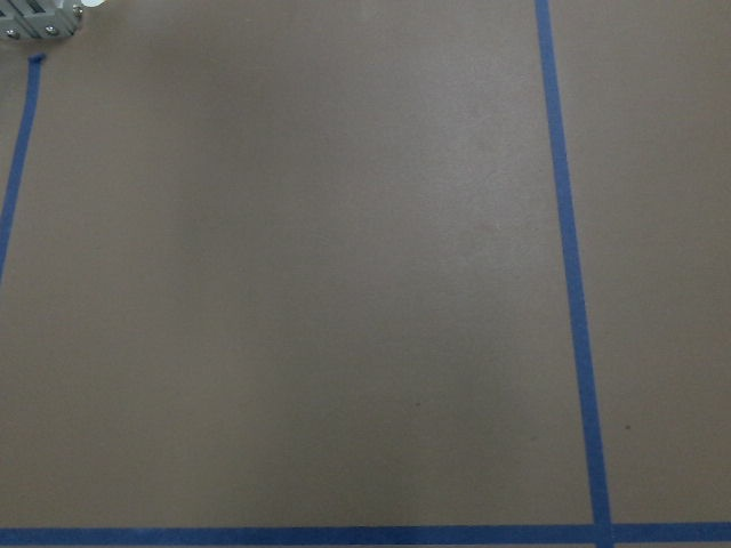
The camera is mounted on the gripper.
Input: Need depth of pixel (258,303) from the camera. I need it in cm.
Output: It's 35.3 centimetres away.
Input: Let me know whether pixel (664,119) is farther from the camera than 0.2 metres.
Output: yep
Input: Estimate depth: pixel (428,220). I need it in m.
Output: Around 0.360 metres.
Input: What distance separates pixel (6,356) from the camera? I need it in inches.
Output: Approximately 14.1 inches.
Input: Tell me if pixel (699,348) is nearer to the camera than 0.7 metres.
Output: yep
